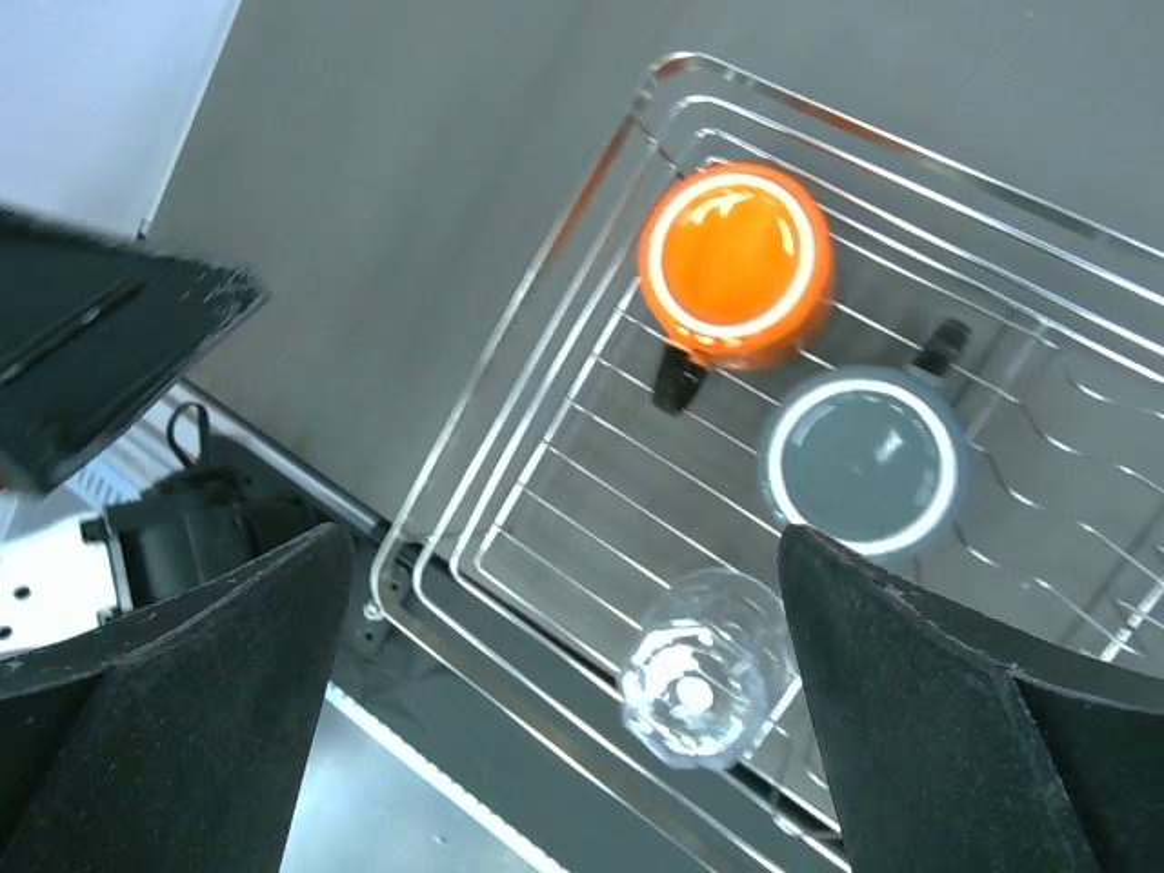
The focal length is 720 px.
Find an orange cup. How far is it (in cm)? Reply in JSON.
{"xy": [733, 246], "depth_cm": 30.7}
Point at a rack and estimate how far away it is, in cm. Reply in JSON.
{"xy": [564, 499], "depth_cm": 44.5}
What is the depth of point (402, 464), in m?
0.484
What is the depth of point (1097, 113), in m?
0.358
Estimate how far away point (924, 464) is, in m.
0.279
